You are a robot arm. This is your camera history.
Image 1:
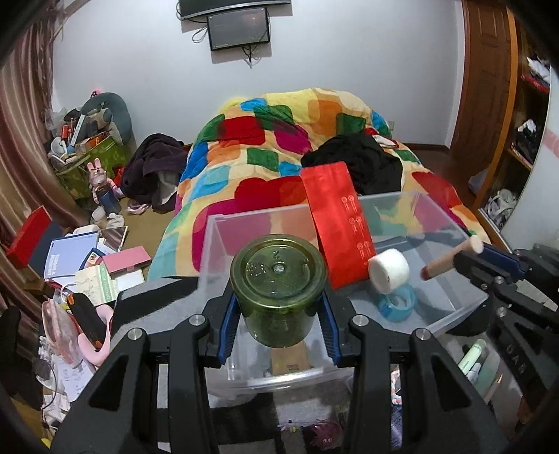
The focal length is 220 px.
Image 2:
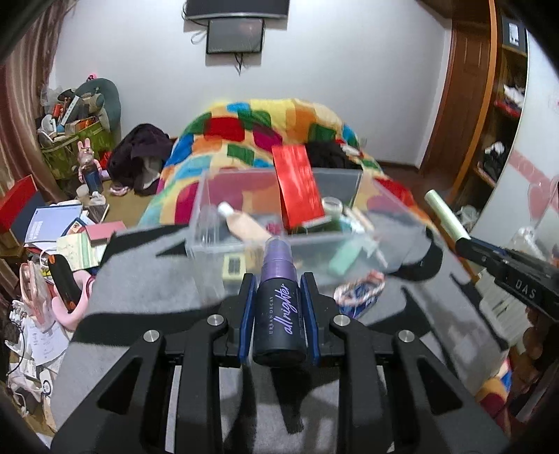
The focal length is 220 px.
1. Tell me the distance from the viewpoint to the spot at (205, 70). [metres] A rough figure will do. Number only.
1.21
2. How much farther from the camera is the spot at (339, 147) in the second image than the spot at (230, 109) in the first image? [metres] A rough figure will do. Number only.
0.11
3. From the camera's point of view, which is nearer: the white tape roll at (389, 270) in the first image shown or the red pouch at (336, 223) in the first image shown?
white tape roll
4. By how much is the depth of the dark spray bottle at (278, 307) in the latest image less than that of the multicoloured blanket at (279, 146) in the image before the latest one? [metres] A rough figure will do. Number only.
0.57
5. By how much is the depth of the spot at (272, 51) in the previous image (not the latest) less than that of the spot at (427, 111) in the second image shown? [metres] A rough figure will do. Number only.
0.55
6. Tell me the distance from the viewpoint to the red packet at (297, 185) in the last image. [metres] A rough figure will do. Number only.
0.29
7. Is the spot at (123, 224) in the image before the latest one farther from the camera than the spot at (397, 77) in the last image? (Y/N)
N
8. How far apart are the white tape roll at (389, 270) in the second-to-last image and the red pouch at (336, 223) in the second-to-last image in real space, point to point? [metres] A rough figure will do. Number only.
0.07
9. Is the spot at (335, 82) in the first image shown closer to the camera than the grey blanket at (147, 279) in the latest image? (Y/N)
N
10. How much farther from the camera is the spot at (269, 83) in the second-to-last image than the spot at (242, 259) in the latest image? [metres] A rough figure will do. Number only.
1.14
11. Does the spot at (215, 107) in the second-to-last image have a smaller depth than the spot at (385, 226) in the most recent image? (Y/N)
N
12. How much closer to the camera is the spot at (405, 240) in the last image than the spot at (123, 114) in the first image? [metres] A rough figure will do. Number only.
0.90
